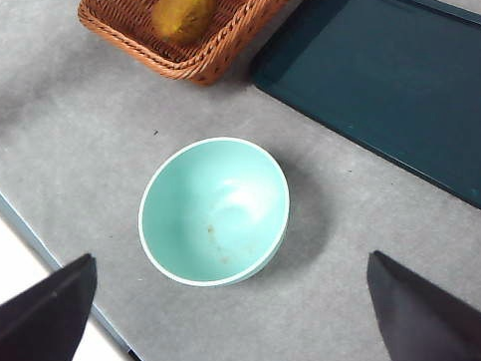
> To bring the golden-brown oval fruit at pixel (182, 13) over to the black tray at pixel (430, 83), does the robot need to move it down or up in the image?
Down
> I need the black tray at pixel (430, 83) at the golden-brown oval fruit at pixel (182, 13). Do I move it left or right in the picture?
Left
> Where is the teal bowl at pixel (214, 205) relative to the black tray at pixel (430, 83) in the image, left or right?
Left
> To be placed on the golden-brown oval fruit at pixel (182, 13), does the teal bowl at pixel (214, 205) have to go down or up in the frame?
Up
